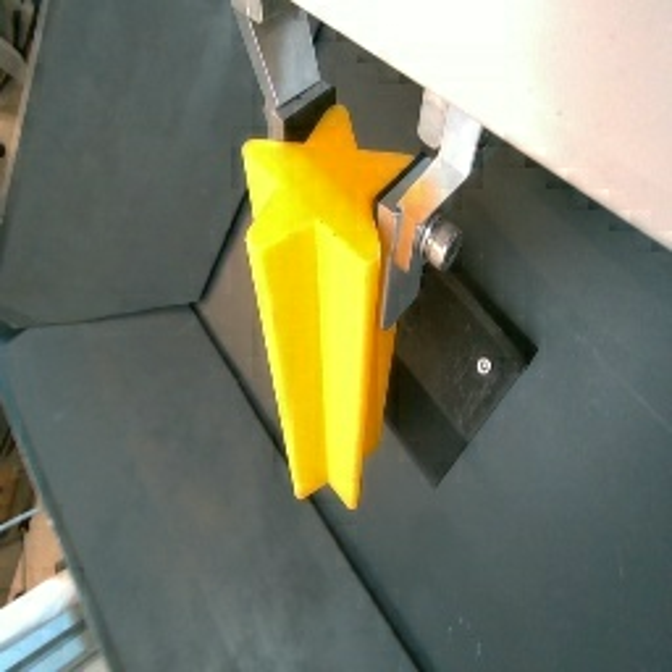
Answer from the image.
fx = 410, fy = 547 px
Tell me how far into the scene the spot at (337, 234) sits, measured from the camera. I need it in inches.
4.5 inches.
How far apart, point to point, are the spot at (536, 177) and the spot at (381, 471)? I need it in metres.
0.224 metres.
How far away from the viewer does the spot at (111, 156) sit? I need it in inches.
16.2 inches.
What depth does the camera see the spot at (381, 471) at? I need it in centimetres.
37.9 centimetres.
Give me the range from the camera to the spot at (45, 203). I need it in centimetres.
42.4 centimetres.
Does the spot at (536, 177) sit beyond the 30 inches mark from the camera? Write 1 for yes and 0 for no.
0
